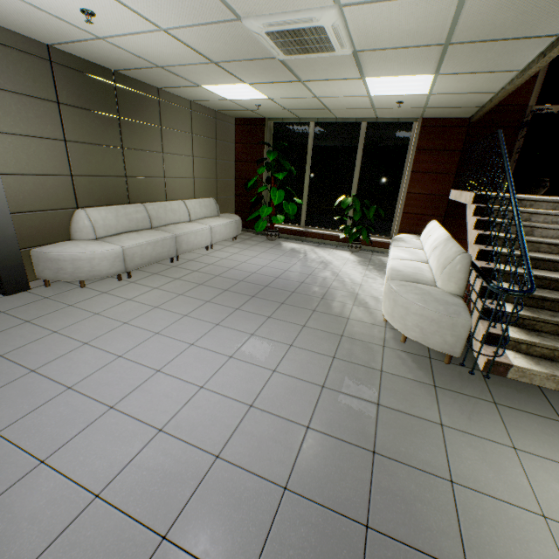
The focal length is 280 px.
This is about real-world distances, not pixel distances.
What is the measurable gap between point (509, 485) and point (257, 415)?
1.79 metres

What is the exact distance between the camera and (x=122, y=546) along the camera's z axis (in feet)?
4.73

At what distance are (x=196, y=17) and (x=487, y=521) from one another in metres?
4.78

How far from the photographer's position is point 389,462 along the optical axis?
77.5 inches

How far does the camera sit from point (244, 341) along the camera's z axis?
3246 mm

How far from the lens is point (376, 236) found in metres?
7.89

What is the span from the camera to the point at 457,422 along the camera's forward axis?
7.68 ft

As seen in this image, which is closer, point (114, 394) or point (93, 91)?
point (114, 394)

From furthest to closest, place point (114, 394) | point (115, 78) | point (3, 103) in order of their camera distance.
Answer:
1. point (115, 78)
2. point (3, 103)
3. point (114, 394)

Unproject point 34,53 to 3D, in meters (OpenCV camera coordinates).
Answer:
(-3.26, -3.00, 3.72)

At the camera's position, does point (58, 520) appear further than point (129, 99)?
No

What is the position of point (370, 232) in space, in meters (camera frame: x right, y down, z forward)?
(2.59, -1.33, 7.95)

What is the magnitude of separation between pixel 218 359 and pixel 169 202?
4650 millimetres

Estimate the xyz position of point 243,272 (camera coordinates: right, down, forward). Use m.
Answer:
(-0.71, -0.15, 5.50)

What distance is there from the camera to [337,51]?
3.28m

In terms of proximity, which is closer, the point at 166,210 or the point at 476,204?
the point at 476,204

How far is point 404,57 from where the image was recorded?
3449 mm

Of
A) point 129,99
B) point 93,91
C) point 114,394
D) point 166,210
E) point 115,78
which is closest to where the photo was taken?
point 114,394

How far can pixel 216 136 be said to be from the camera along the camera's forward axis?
24.8 ft

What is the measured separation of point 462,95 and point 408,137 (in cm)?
221

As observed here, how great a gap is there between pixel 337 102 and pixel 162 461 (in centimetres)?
651

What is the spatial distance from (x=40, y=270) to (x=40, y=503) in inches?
142

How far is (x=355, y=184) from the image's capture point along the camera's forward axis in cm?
766
